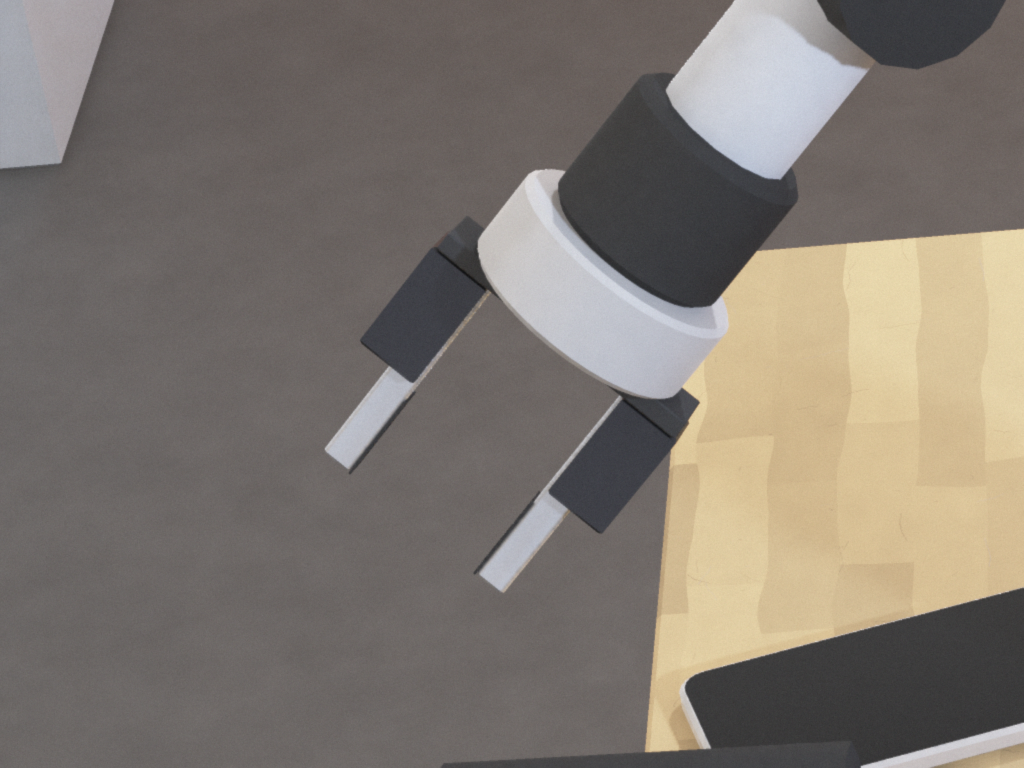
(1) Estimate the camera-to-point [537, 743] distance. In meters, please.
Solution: Estimated at 2.65 metres.
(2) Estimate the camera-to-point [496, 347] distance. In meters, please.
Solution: Estimated at 3.04 metres.
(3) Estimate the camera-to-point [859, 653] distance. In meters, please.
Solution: Estimated at 1.47 metres.
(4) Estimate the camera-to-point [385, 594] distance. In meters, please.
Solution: Estimated at 2.81 metres.
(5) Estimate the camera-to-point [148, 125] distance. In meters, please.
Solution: Estimated at 3.39 metres.
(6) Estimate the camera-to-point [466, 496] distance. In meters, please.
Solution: Estimated at 2.89 metres.
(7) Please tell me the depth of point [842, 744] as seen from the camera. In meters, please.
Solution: Close to 0.92 metres.
